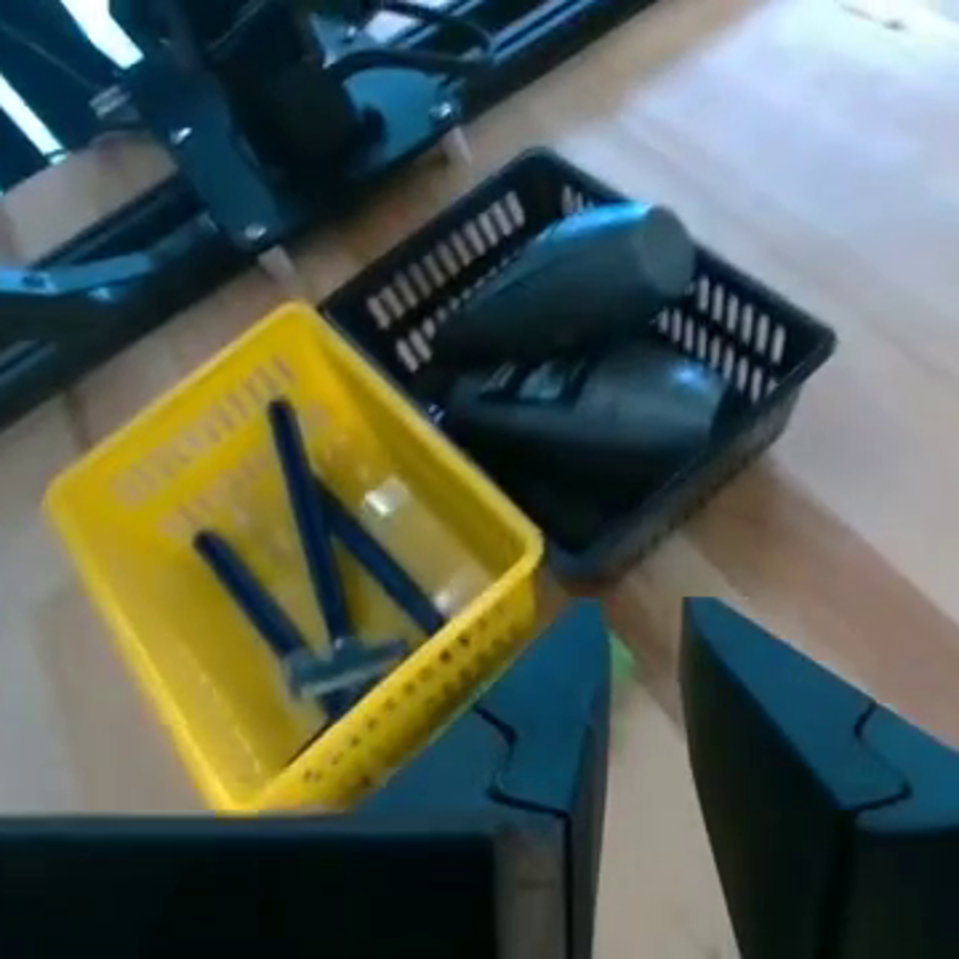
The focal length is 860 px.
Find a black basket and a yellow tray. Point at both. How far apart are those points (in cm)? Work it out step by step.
Black basket: at (595, 360), depth ≈ 29.4 cm
Yellow tray: at (278, 576), depth ≈ 32.3 cm
Offset across the image ≈ 14.1 cm
Depth offset = 32.3 - 29.4 = 2.9 cm
Total distance = √(offset across the image² + depth offset²) = √(14.1² + 2.9²) = 14.4 cm
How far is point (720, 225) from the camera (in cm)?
37.1
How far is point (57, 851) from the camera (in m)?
0.03
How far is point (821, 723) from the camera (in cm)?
7.1
